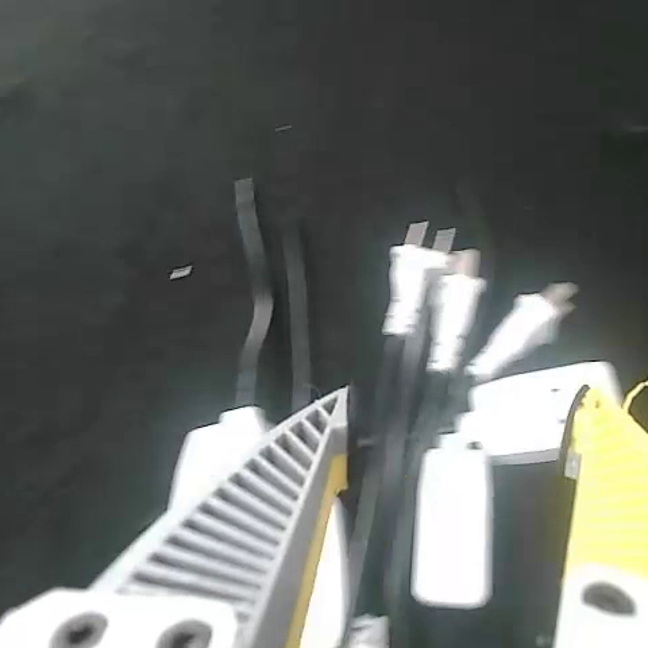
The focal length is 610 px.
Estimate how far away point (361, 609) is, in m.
0.21
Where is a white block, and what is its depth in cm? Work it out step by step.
Pixel: (452, 519)
Edges: (451, 608), (453, 438)
Size in pixels = √((453 − 451)² + (608 − 438)²) = 170 px
True size ≈ 5.6 cm
Distance from the camera = focal length × true size / size in pixels = 610 × 5.6 / 170 = 20.1 cm
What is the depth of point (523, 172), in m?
0.30
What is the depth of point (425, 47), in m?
0.36
